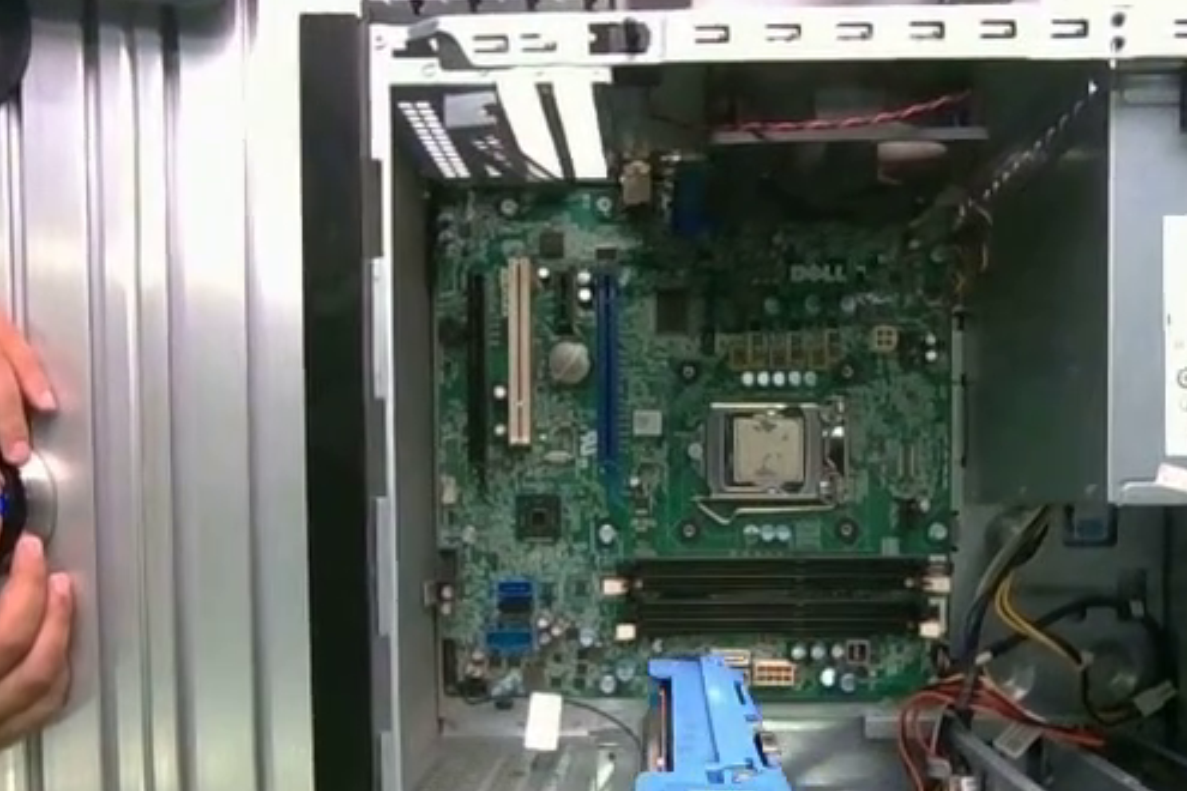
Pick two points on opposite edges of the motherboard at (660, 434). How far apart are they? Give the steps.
Real span ≈ 24.4 cm
Endpoints: (440, 437), (950, 431)
Span in the image = √((950 − 440)² + (437 − 431)²) = 510 px
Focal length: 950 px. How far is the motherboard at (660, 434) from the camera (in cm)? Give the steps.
Depth = focal length × real span / span in the image = 950 × 24.4 / 510 = 45.5 cm
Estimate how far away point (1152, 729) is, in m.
0.450
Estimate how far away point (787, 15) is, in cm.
29.0
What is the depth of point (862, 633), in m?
0.451
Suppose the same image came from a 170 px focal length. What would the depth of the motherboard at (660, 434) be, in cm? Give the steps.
Depth = focal length × real span / span in the image = 170 × 24.4 / 510 = 8.1 cm
